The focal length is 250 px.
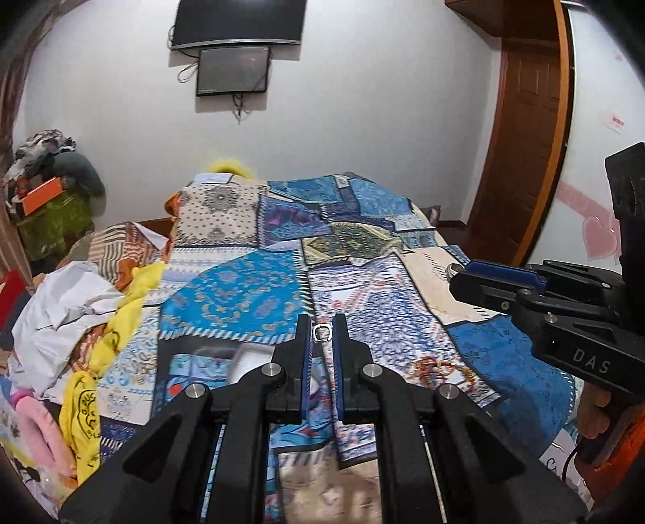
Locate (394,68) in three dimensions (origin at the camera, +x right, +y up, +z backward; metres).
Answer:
(0.473, 1.270, -1.233)

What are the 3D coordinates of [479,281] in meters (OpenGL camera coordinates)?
(0.089, -0.012, -0.121)

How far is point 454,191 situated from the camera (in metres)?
1.969

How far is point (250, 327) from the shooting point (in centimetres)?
31.6

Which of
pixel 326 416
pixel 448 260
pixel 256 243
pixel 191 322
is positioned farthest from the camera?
pixel 256 243

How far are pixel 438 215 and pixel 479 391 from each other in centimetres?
167.9

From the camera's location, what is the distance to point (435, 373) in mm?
230

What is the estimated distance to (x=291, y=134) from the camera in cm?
134.8

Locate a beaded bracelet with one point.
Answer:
(439, 370)

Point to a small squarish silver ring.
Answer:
(321, 333)

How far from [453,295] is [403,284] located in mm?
229

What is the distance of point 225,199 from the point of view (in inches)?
24.23

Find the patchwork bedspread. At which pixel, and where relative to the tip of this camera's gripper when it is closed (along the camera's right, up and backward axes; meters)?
[250, 290], offset (-0.110, -0.012, -0.233)

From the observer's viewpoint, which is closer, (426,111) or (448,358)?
(448,358)

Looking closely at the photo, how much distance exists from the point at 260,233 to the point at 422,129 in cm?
156.2

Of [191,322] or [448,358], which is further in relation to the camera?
[191,322]

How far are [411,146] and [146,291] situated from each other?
5.939 feet

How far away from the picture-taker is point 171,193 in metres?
1.301

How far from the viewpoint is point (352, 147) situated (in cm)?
150.6

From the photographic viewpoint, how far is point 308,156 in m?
1.466
